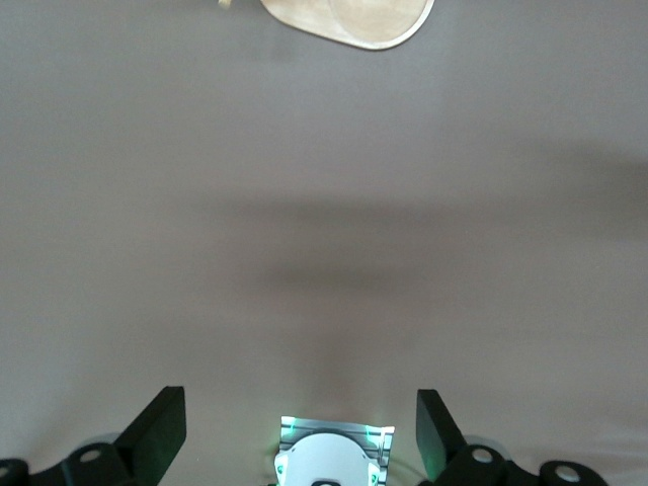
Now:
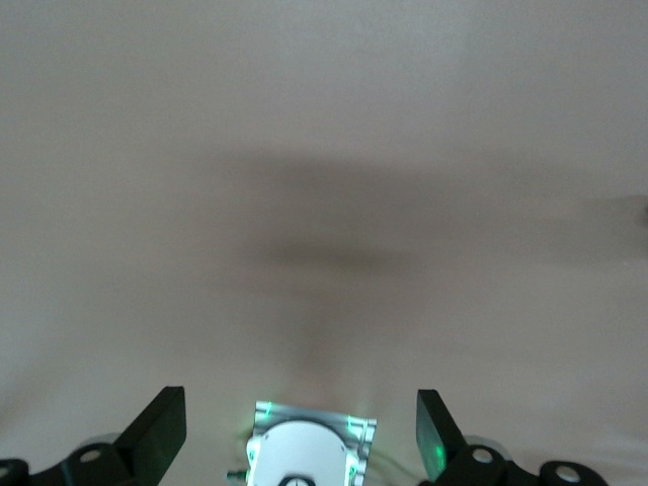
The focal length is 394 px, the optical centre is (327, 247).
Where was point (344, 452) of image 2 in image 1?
[366, 459]
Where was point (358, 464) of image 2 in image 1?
[379, 472]
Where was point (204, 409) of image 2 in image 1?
[232, 429]
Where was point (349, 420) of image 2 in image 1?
[368, 430]
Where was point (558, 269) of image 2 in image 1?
[541, 276]
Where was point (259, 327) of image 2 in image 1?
[282, 346]
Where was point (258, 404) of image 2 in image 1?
[283, 420]
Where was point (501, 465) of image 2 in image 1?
on the gripper
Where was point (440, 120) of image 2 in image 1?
[428, 157]
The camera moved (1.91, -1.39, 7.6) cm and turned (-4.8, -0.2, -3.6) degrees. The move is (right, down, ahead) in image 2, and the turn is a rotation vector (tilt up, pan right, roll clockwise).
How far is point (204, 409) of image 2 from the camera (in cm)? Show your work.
Match in image 1: (232, 429)
Lens distortion: small
Corrected for the turn = (232, 429) rotated by (4.8, 0.2, 3.6) degrees = (227, 384)
Shift in y = 384 - 409 = -25 px
Pixels from centre = 384 - 247 = 137 px
Depth = (focal length * move down - pixels from centre * move ahead) / shift = (394 * (-1.39) - 137 * 7.6) / (-25) = (-547.66 - 1041.2) / (-25) = -1588.86 / (-25) = 63.6 cm
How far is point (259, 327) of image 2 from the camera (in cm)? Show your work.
Match in image 1: (282, 346)
Lens distortion: small
Corrected for the turn = (282, 346) rotated by (4.8, 0.2, 3.6) degrees = (279, 309)
Shift in x = 279 - 259 = 20 px
Pixels from centre = 279 - 327 = -48 px
Depth = (focal length * move right - pixels from centre * move ahead) / shift = (394 * 1.91 - (-48) * 7.6) / 20 = (752.54 - (-364.8)) / 20 = 1117.34 / 20 = 55.9 cm
